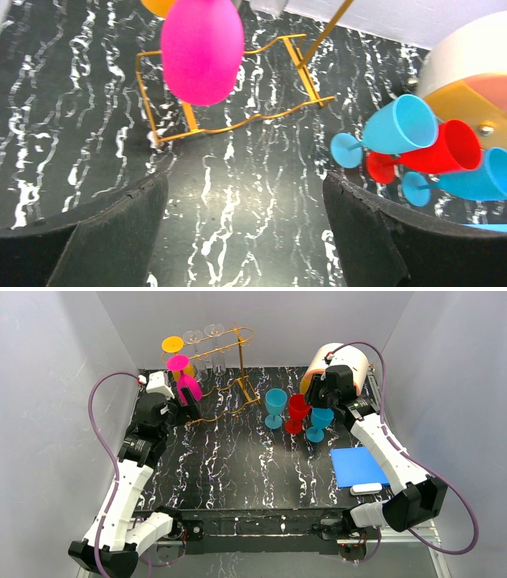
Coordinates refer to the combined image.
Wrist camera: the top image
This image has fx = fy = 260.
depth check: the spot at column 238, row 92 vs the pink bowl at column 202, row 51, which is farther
spot at column 238, row 92
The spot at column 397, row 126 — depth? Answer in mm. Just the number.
367
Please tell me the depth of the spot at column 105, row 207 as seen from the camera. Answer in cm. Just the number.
9.2
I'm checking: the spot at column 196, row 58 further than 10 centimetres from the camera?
yes
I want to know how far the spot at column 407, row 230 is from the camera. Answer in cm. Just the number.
7.1
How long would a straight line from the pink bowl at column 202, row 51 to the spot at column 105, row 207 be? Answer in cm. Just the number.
16.1
